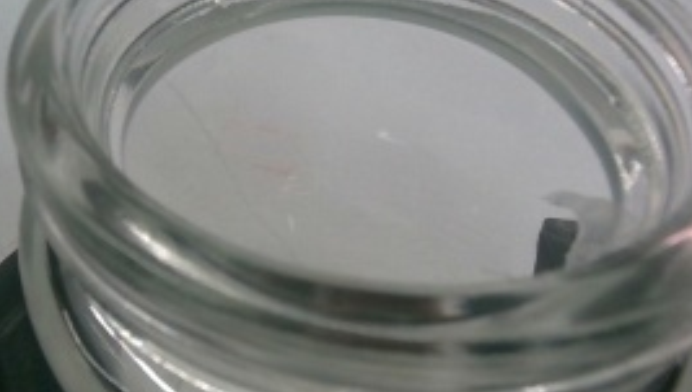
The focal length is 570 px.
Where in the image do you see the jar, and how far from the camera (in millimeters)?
(403, 164), 251 millimeters

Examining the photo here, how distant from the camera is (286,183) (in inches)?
9.34

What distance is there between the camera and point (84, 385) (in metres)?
0.068

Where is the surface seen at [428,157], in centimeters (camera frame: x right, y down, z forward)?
(3.6, -1.7, 25.6)

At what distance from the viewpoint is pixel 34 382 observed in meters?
0.067

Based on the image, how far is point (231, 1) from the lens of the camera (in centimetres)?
18.2

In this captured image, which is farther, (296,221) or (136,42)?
(296,221)

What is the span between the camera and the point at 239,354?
0.071 metres

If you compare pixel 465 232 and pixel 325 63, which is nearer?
pixel 465 232

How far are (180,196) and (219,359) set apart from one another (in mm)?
164

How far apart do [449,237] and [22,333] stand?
181 mm

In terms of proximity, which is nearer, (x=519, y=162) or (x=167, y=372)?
(x=167, y=372)

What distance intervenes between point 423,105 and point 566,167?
0.227 feet

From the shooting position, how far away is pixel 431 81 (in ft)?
0.955

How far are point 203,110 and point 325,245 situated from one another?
0.094 meters

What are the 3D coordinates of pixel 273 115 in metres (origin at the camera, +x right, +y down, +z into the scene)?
(-0.035, -0.038, 0.264)

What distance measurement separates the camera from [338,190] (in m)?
0.237

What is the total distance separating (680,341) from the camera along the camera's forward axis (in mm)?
79
